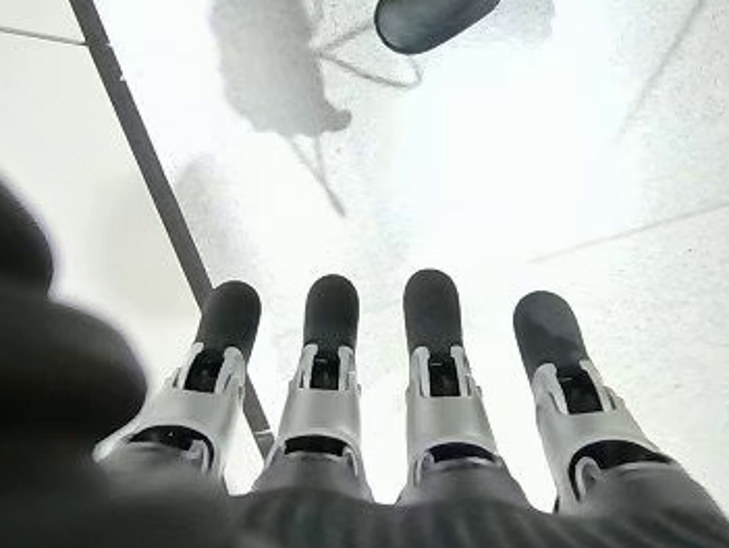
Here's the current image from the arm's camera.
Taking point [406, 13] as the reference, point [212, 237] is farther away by 7.2 centimetres.
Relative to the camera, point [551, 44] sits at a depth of 50.0 centimetres.
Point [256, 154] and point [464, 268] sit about 20.5 centimetres from each other.
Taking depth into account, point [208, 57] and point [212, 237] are 15.2 centimetres apart.
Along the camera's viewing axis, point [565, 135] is 51.3 centimetres out.
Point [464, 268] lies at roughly 54.4 centimetres from the camera.
